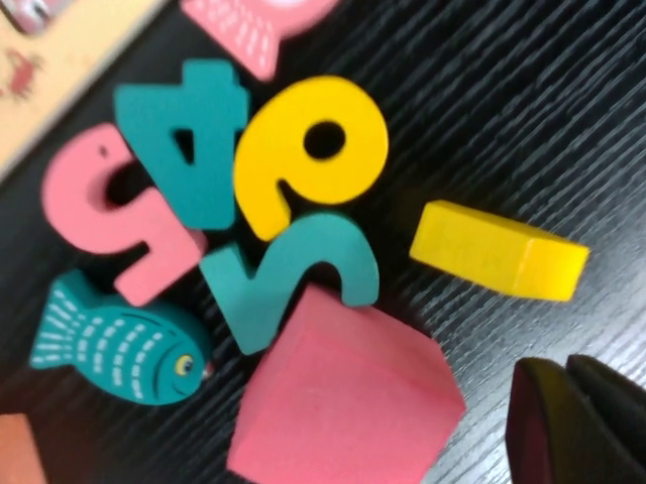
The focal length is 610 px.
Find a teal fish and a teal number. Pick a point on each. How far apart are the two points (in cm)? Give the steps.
Teal fish: pixel (116, 339), depth ≈ 14.0 cm
Teal number: pixel (293, 277), depth ≈ 13.8 cm
Offset across the image ≈ 4.2 cm
Depth offset = 14.0 − 13.8 = 0.2 cm
Total distance = √(offset across the image² + depth offset²) = √(4.2² + 0.2²) = 4.2 cm
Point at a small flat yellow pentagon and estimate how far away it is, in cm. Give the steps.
Location: (501, 250)
Edge pixels: (418, 227), (579, 280)
Apparent span = √((579 − 418)² + (280 − 227)²) = 169 px
Physical span ≈ 3.4 cm
Depth = focal length × physical span / apparent span = 610 × 3.4 / 169 = 12.3 cm
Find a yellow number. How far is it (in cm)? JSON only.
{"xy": [308, 152], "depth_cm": 14.1}
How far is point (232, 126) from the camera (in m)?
0.133
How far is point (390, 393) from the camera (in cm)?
11.8
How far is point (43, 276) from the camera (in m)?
0.152
